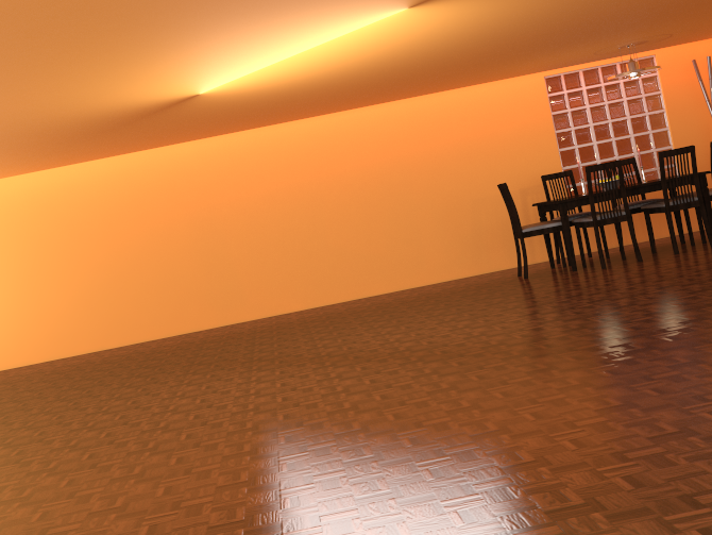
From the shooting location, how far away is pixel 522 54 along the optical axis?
7128mm

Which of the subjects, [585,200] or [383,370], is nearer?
[383,370]

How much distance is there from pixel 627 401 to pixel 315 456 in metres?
1.05

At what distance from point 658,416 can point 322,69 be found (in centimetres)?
355

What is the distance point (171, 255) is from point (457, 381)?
5156mm

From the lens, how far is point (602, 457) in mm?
2644

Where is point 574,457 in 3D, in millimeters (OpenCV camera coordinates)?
(602, 526, 2691)

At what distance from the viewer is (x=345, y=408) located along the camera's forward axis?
3.94 meters

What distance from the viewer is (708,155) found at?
30.1ft

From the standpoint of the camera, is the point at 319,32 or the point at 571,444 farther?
the point at 319,32

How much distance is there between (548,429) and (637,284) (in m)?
3.33

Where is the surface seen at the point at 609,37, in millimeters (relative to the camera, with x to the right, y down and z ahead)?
(1900, -1729, 7192)

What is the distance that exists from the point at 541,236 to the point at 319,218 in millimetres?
2104

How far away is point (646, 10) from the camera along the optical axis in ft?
20.4

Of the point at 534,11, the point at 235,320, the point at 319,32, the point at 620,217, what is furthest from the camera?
the point at 235,320

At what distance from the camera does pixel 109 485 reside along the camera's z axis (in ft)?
11.0

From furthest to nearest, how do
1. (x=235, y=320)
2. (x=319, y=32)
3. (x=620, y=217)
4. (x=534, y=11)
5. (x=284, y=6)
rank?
1. (x=235, y=320)
2. (x=620, y=217)
3. (x=534, y=11)
4. (x=319, y=32)
5. (x=284, y=6)

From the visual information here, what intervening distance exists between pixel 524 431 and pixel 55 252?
6.52m

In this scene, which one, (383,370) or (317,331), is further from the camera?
(317,331)

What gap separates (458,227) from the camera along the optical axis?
897 cm

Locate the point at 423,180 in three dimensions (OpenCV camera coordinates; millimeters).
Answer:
(631, -823, 8924)

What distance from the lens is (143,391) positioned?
217 inches

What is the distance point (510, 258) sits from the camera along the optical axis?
903 centimetres
